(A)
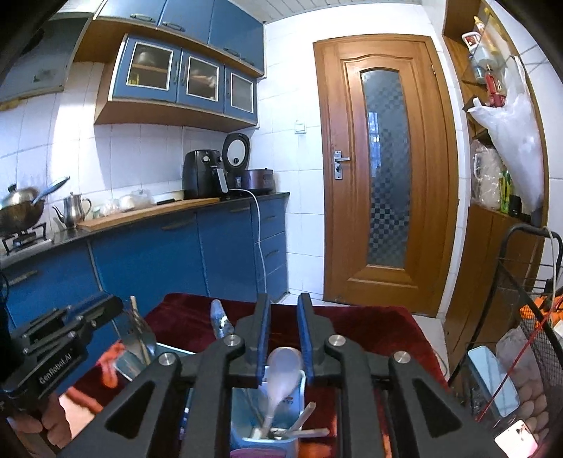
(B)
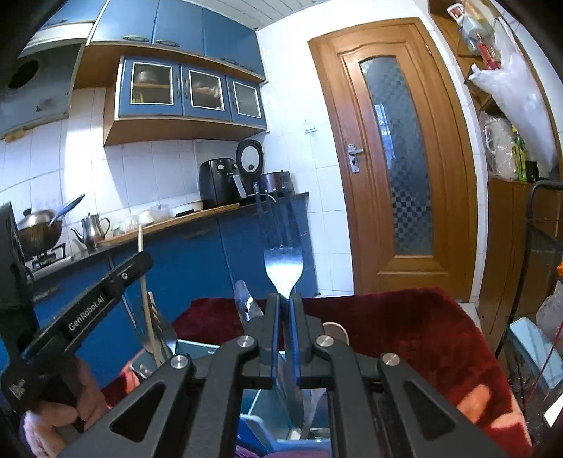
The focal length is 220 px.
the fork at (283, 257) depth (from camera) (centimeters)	14
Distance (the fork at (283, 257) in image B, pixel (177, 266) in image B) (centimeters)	70
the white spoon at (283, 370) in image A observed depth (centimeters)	16
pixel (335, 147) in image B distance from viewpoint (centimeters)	126
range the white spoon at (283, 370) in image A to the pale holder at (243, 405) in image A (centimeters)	6
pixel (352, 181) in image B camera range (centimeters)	125
